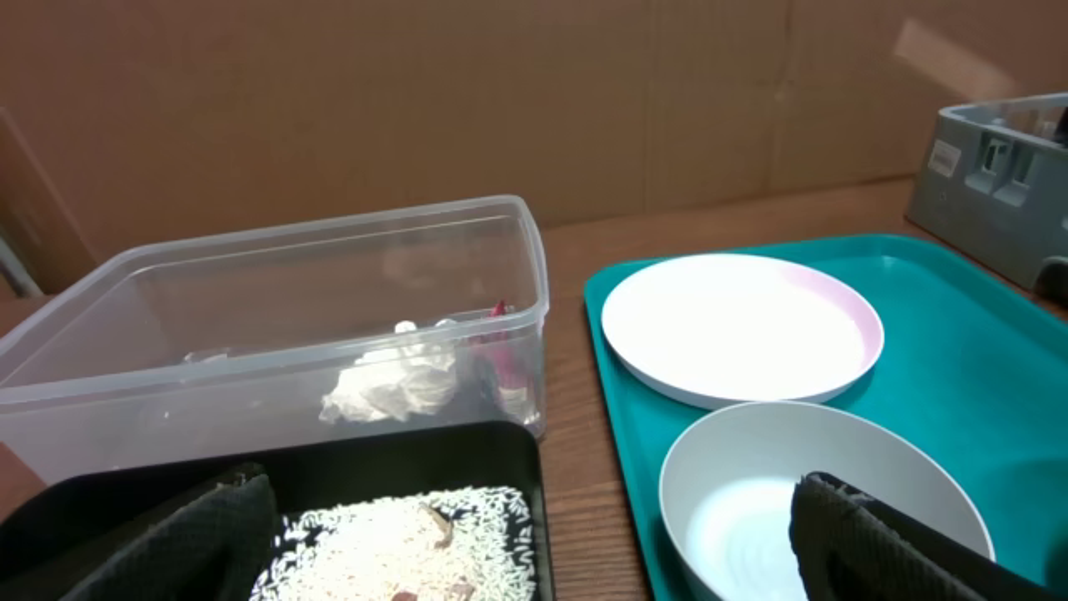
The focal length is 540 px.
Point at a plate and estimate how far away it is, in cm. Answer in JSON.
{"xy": [736, 328], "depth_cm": 39.7}
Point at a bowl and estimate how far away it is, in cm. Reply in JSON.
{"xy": [746, 451], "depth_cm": 27.1}
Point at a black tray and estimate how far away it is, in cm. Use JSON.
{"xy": [403, 464], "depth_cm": 28.9}
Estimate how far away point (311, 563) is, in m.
0.268
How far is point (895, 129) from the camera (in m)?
0.594
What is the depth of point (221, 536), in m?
0.079
